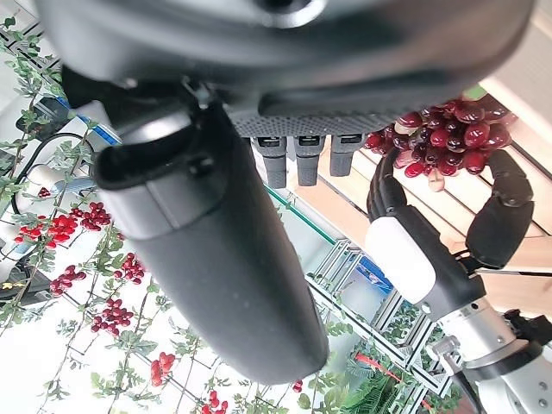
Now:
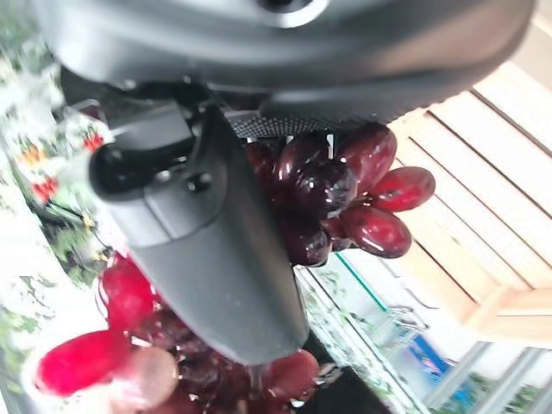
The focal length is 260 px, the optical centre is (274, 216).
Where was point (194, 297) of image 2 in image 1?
moved
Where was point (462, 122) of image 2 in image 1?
hidden
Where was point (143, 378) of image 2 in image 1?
out of view
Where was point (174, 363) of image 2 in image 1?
out of view
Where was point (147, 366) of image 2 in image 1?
out of view
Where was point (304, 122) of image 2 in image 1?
on the gripper
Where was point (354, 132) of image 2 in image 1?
moved
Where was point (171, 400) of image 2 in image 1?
out of view
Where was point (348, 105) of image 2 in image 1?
on the gripper
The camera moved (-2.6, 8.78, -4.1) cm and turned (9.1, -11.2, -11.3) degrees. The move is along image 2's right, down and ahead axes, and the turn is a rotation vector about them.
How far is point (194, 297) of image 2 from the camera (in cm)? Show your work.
In image 1: it moved, so can't triangulate
Depth ≈ 6.7 cm
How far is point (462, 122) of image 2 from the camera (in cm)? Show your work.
In image 1: hidden, so can't triangulate
Depth ≈ 35.1 cm
